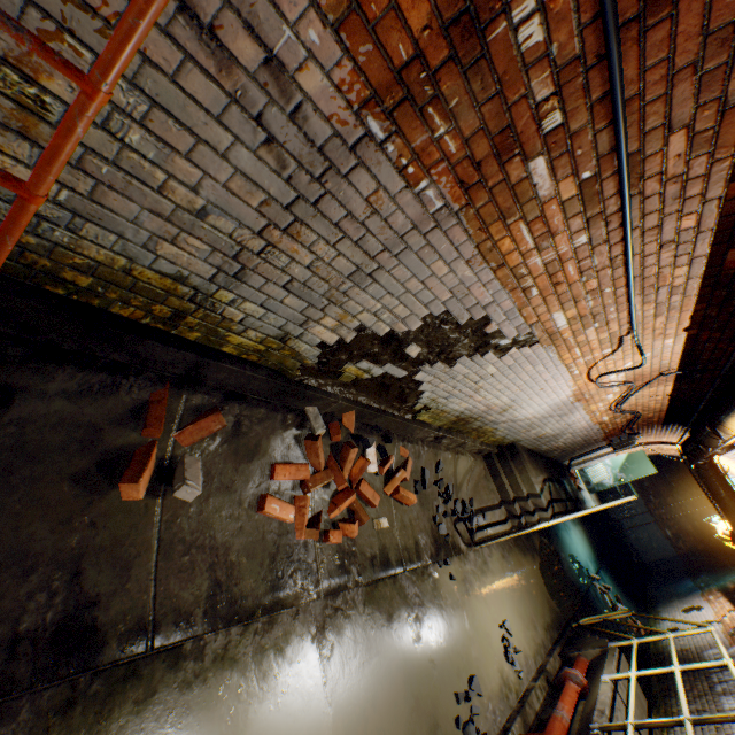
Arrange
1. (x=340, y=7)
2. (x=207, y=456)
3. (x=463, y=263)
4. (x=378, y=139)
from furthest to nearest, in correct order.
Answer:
(x=207, y=456)
(x=463, y=263)
(x=378, y=139)
(x=340, y=7)

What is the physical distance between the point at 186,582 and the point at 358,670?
1675mm

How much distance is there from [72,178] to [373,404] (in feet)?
9.08

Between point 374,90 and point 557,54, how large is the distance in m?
0.67

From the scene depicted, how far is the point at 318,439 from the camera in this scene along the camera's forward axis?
9.80 ft

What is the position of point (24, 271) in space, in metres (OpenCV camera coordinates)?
(-1.44, -0.40, 1.55)

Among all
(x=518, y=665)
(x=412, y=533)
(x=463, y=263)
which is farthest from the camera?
(x=518, y=665)

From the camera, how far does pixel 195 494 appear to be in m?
2.11

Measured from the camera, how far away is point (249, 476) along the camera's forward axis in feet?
8.50

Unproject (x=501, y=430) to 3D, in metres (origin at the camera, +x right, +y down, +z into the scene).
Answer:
(2.12, 0.99, 5.82)

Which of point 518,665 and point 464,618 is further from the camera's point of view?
point 518,665

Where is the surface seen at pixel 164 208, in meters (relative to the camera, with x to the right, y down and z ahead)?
(-0.81, -0.64, 1.47)

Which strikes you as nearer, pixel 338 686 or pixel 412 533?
pixel 338 686

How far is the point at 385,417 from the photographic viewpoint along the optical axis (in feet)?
12.3

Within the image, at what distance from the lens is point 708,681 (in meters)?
6.71

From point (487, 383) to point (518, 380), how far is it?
1.44 ft

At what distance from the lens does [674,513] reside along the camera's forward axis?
16.1 m

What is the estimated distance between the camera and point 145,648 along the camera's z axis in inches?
69.8

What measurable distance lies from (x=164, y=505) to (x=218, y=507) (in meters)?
0.35

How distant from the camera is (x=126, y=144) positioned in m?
1.25

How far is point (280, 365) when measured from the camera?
261cm

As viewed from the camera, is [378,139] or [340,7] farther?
[378,139]

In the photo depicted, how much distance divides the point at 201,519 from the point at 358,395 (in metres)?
1.63
